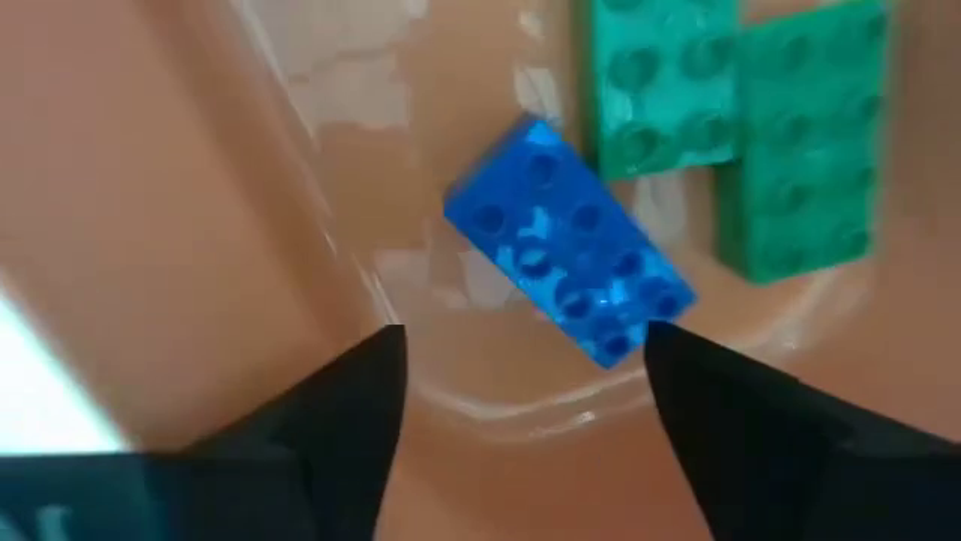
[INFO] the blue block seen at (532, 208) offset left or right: 0.3 cm right
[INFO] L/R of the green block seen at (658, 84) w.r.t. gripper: Right
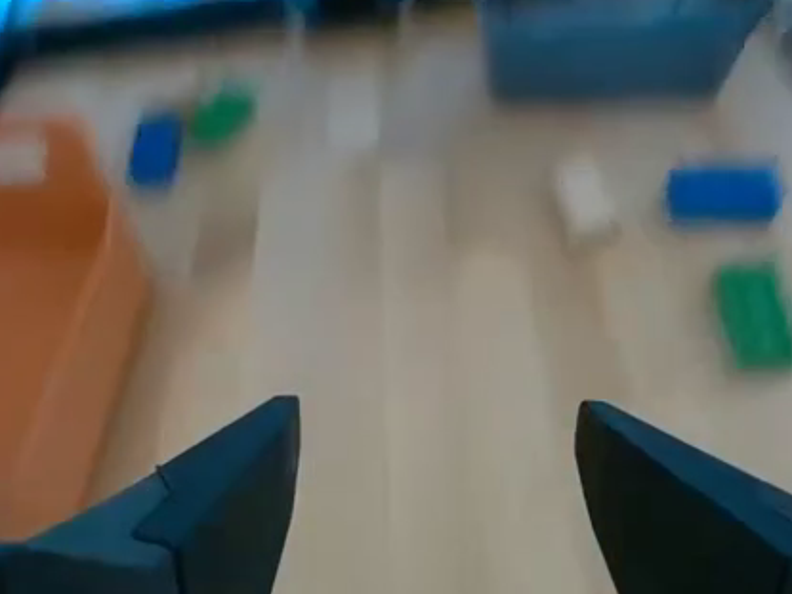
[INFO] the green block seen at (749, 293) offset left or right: 19.8 cm right
